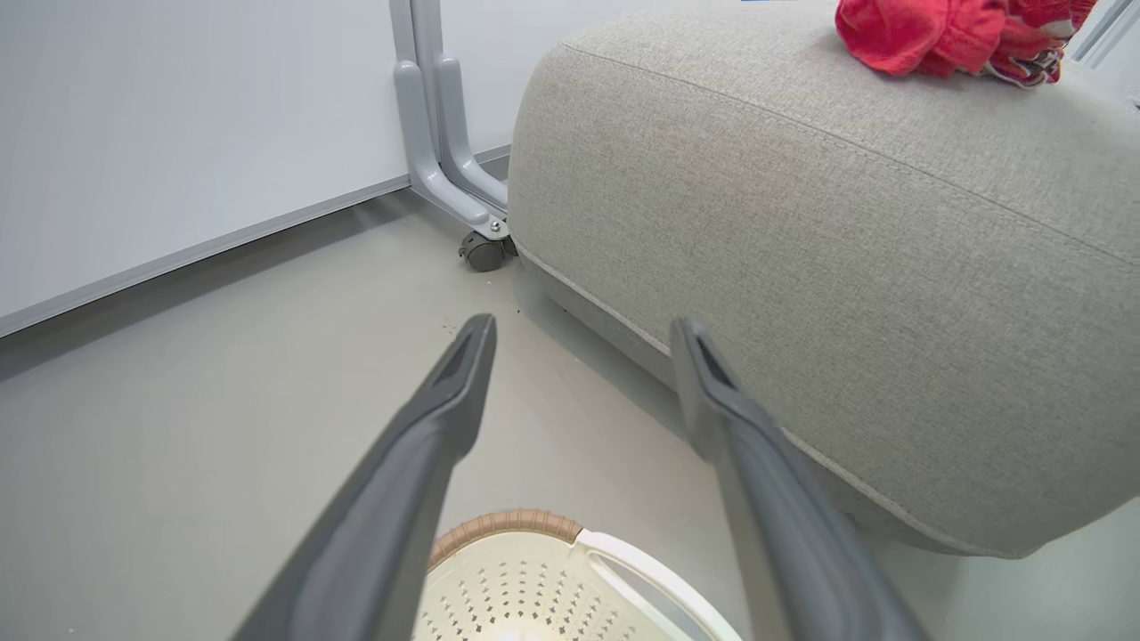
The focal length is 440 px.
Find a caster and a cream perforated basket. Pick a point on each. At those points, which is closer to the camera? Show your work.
Caster: pixel (484, 252), depth ~ 61.7 cm
Cream perforated basket: pixel (524, 584), depth ~ 29.2 cm
Compare the depths: 29.2 < 61.7
Closer: cream perforated basket
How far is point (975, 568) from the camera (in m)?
0.398
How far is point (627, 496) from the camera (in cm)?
41.9
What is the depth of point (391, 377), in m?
0.483
